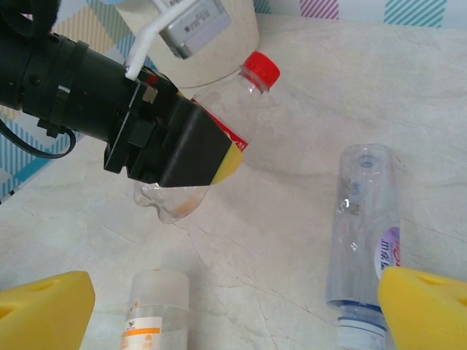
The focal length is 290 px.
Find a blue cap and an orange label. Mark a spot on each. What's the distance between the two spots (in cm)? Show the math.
Blue cap: pixel (362, 335), depth ~ 19.7 cm
Orange label: pixel (141, 332), depth ~ 23.6 cm
Offset across the image ~ 16.6 cm
Depth offset = 23.6 - 19.7 = 3.9 cm
Total distance = sqrt(offset across the image**2 + depth offset**2) = sqrt(16.6**2 + 3.9**2) = 17.1 cm
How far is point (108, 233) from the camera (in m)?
0.395
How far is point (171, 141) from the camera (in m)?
0.190
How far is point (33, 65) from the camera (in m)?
0.161
